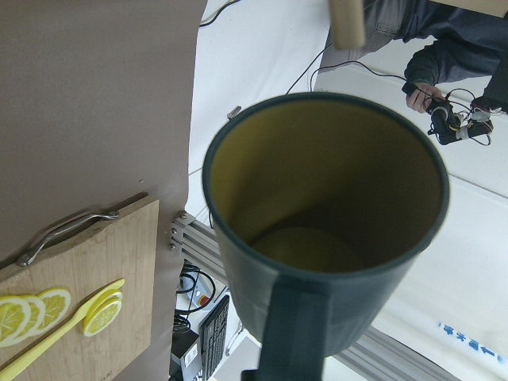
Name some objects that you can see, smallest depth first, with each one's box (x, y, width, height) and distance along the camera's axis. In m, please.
1. lemon slice: [0, 296, 31, 51], 0.358 m
2. lemon slice: [12, 295, 34, 49], 0.381 m
3. lemon slice: [31, 288, 40, 48], 0.407 m
4. wooden cutting board: [0, 197, 159, 184], 0.450 m
5. lemon slice: [83, 298, 39, 39], 0.487 m
6. lemon slice: [83, 289, 40, 36], 0.493 m
7. black box: [169, 330, 33, 51], 1.053 m
8. black keyboard: [200, 295, 29, 85], 1.257 m

